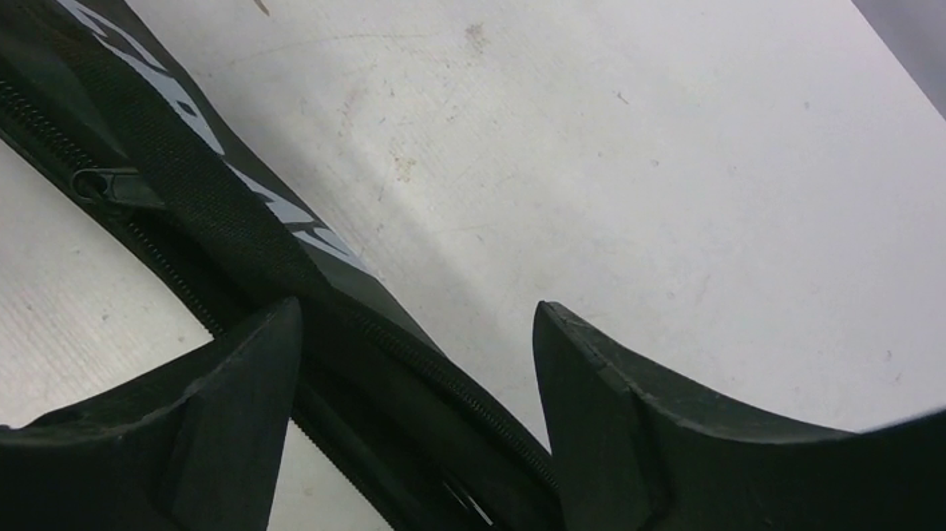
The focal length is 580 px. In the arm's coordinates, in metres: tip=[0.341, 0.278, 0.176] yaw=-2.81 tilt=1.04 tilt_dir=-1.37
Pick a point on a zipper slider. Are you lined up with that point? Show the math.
Zipper slider: at (114, 186)
Spot straight below the gripper: (350, 324)
Gap right in the image ≈ -0.072 m
Gap up in the image ≈ 0.029 m
Image right, in the arm's axes = (cos(yaw), sin(yaw)) = (cos(-2.81), sin(-2.81)) = (-0.946, -0.326)
Image up, in the arm's axes = (-sin(yaw), cos(yaw)) = (0.326, -0.946)
Move = gap right × image right + gap up × image up = -0.072 × (-0.946, -0.326) + 0.029 × (0.326, -0.946) = (0.078, -0.004) m
Target = tip + move = (0.341, 0.278) + (0.078, -0.004) = (0.419, 0.274) m
Length of the move = √(0.078² + (-0.004)²) = 0.078 m
Lined up (within 0.02 m)? 0.078 ≥ 0.02, so no
